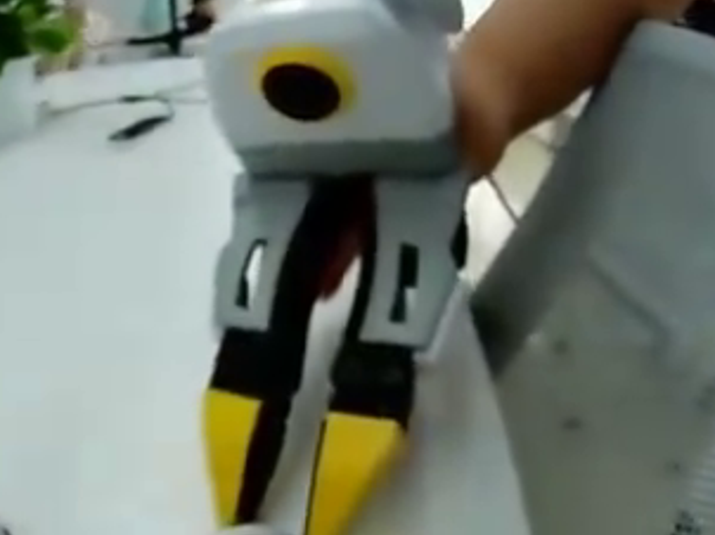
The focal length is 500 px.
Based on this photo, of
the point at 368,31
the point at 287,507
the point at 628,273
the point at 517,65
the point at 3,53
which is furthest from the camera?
the point at 3,53

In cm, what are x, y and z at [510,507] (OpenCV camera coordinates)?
(5.9, 8.3, 16.3)

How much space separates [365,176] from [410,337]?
0.192 feet

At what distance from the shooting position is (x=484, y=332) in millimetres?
283

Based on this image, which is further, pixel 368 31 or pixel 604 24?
pixel 604 24

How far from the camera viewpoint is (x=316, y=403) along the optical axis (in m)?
0.20

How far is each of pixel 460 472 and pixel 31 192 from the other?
44.5 cm

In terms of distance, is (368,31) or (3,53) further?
(3,53)

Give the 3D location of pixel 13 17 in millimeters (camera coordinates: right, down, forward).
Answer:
(-454, -383, 532)

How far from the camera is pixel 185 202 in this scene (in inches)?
14.94

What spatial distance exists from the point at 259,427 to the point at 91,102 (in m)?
0.90

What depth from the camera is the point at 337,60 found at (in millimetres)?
130

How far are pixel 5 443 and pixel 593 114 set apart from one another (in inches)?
12.46

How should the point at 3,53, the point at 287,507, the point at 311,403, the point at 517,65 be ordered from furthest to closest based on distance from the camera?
the point at 3,53 > the point at 517,65 > the point at 311,403 > the point at 287,507

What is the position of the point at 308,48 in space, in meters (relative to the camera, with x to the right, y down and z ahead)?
(-0.010, -0.059, 0.128)

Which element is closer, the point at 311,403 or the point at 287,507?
the point at 287,507

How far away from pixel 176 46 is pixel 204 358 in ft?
6.71

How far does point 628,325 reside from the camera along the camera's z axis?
218 millimetres

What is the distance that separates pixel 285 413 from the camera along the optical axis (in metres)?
0.16

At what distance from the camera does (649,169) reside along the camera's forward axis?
0.21m

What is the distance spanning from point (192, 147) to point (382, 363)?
1.486ft

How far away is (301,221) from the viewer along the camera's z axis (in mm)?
174

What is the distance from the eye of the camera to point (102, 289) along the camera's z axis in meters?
0.26
